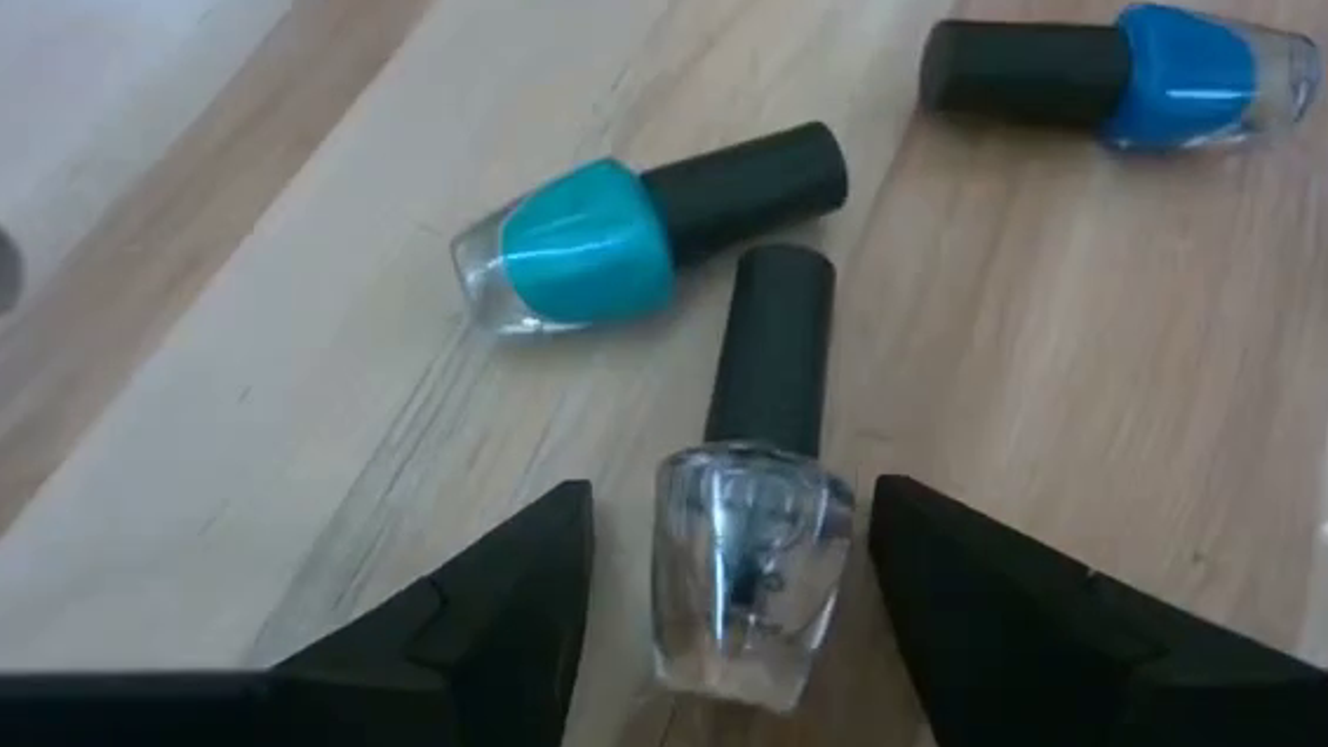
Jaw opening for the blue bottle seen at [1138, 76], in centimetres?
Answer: 2.3 centimetres
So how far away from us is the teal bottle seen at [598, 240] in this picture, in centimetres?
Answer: 11.2 centimetres
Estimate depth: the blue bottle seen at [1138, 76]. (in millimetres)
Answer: 126 millimetres
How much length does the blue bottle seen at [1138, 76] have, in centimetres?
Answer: 6.7 centimetres
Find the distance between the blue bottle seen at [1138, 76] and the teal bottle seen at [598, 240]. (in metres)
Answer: 0.095 metres
